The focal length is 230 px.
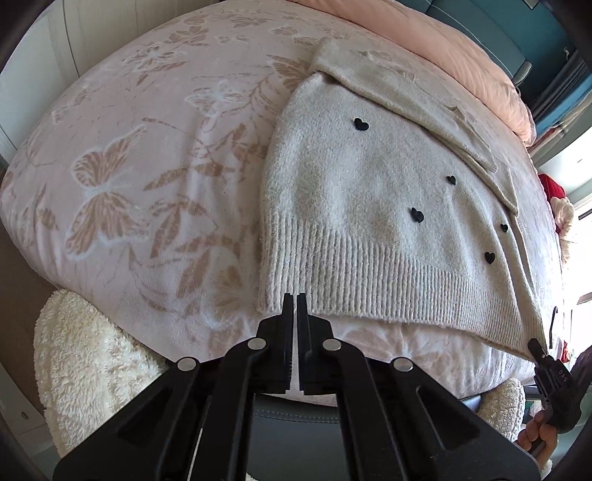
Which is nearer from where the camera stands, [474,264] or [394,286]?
[394,286]

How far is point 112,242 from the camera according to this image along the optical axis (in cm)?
13.7

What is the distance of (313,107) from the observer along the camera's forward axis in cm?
22.8

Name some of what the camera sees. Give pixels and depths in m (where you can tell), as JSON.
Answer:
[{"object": "cream knit sweater", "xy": [369, 192], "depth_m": 0.207}, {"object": "peach duvet", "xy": [462, 48]}, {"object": "pink butterfly-print blanket", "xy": [148, 166], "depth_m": 0.163}]

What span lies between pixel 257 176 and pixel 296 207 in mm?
47

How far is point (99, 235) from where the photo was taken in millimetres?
135

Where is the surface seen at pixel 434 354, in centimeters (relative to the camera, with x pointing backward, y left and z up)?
(-18.1, -14.4, -11.8)

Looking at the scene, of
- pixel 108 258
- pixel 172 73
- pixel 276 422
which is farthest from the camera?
pixel 172 73

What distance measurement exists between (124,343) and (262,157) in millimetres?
199

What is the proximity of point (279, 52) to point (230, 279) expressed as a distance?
0.366m

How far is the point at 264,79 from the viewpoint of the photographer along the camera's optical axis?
244 mm

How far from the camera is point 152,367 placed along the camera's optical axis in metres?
0.133

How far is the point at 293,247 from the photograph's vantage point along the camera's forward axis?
16.2 cm

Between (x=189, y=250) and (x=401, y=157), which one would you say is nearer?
(x=189, y=250)

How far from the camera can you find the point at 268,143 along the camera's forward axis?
206 millimetres

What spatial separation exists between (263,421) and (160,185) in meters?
0.227

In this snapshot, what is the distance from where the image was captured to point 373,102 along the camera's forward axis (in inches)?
10.94

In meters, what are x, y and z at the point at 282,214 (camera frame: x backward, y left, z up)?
(-0.166, 0.009, 0.019)
